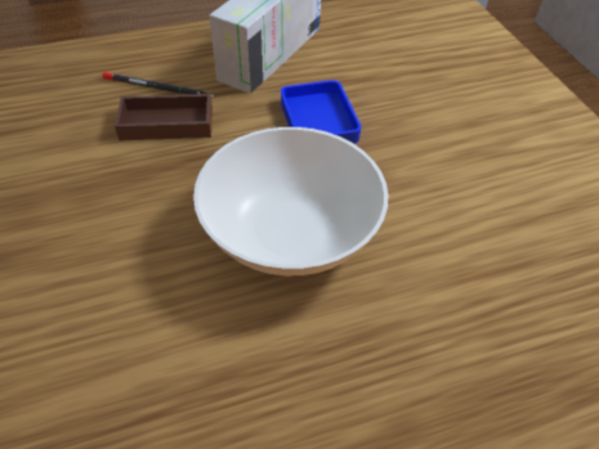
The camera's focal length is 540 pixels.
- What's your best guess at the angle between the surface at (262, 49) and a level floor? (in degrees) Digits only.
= 90
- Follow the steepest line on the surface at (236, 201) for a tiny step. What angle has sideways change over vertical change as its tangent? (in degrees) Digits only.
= 47
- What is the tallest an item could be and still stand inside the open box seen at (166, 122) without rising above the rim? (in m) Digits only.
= 0.014
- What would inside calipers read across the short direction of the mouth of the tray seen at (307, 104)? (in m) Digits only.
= 0.058
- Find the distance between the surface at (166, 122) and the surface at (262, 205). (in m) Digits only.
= 0.130
